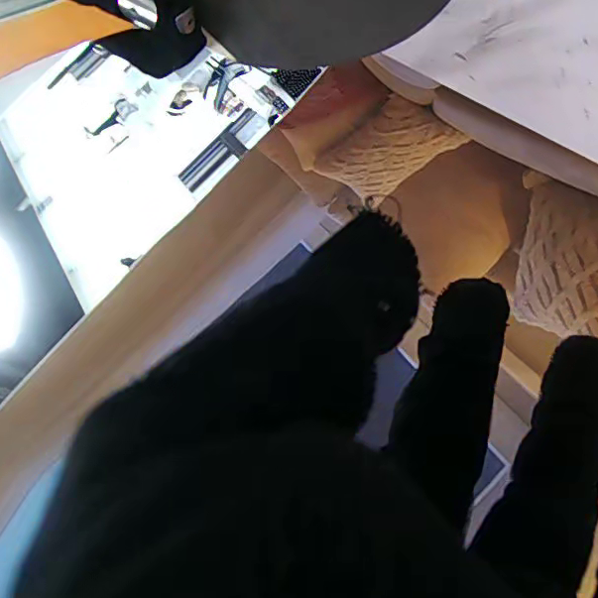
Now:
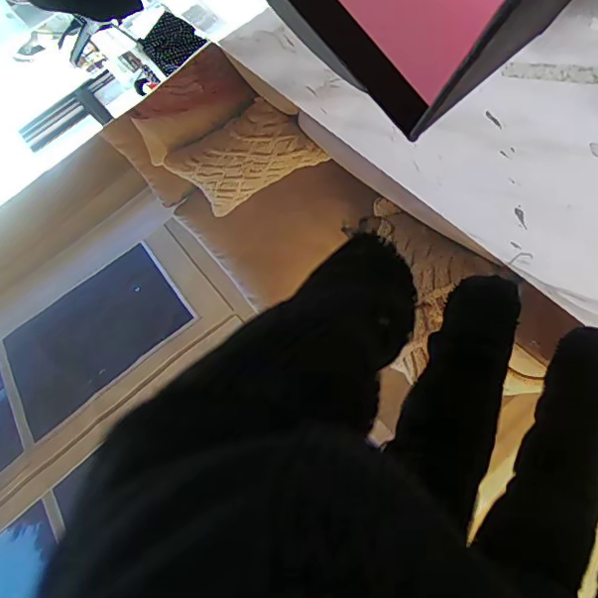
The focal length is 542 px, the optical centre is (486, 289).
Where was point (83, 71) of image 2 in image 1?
[225, 117]
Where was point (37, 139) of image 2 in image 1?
[193, 181]
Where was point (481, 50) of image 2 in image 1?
out of view
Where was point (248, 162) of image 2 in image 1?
[390, 155]
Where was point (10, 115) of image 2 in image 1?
[172, 161]
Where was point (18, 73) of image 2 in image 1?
[175, 124]
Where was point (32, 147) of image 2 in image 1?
[190, 188]
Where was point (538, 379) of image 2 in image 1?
out of view
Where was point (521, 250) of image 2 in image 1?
out of view
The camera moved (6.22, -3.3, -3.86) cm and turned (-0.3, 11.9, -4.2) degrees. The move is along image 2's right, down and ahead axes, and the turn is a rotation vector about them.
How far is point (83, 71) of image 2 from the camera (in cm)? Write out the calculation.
In image 1: (225, 117)
Lens distortion: small
With the camera's turn undone = (225, 117) rotated by (0.3, -11.9, 4.2) degrees = (84, 65)
Shift in y = 65 − 71 = -6 px, too small to triangulate
Depth by eye ≈ 329.3 cm
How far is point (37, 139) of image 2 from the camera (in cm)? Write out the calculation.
In image 1: (193, 181)
Lens distortion: too large to triangulate
Depth by eye ≈ 316.6 cm
